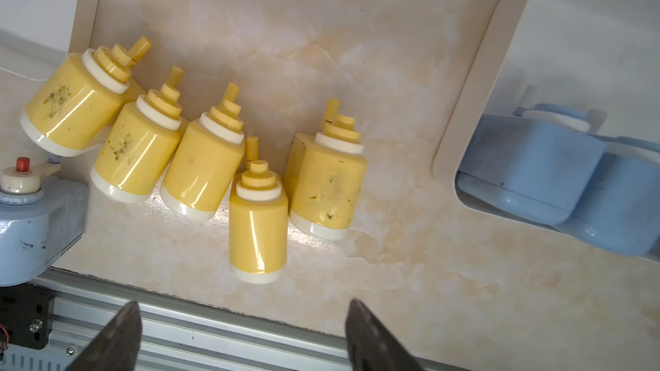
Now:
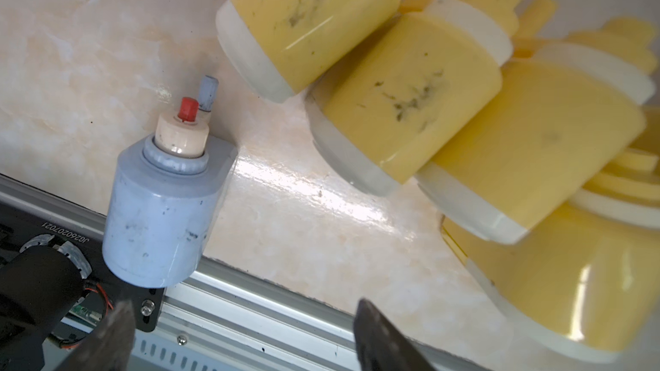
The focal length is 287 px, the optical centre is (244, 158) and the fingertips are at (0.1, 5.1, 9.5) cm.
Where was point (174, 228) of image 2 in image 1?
[10, 240]
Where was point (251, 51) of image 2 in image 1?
[33, 131]
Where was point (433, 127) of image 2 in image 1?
[136, 162]
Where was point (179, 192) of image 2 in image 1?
[12, 216]
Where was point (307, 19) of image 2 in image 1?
[58, 114]
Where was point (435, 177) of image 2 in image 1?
[163, 191]
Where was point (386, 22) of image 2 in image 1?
[117, 109]
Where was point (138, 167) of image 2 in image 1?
out of view
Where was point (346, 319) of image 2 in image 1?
[192, 307]
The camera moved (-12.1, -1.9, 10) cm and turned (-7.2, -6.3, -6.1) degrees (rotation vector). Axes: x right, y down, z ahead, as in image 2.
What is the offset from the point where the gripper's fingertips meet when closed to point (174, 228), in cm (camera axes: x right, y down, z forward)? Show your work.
Match in image 1: (10, 240)
Lens distortion: small
Corrected for the turn = (10, 240) rotated by (7.2, 6.3, 6.1) degrees = (58, 176)
Parallax in x = 58 - 174 = -116 px
Pixels from centre = 58 - 244 = -186 px
Depth = (focal length × move right - pixels from centre × move ahead) / parallax = (287 × (-12.1) - (-186) × 10) / (-116) = (-3472.7 - (-1860)) / (-116) = -1612.7 / (-116) = 13.9 cm
Right of the camera ≈ -3.4 cm
Down from the camera ≈ 3.2 cm
From the fingertips = (right, down, depth) - fingertips = (-3.4, 3.2, 13.9) - (0.1, 5.1, 9.5) = (-3.5, -1.9, 4.4) cm
Is that point where the fingertips would close? no
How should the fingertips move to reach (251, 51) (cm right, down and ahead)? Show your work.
Match in image 1: (33, 131)
Lens distortion: small
Corrected for the turn = (33, 131) rotated by (7.2, 6.3, 6.1) degrees = (79, 77)
Parallax in x = 79 - 251 = -172 px
Pixels from centre = 79 - 244 = -165 px
Depth = (focal length × move right - pixels from centre × move ahead) / parallax = (287 × (-12.1) - (-165) × 10) / (-172) = (-3472.7 - (-1650)) / (-172) = -1822.7 / (-172) = 10.6 cm
Right of the camera ≈ 0.3 cm
Down from the camera ≈ -3.7 cm
From the fingertips = (right, down, depth) - fingertips = (0.3, -3.7, 10.6) - (0.1, 5.1, 9.5) = (0.2, -8.8, 1.1) cm
Is that point where the fingertips would close? no
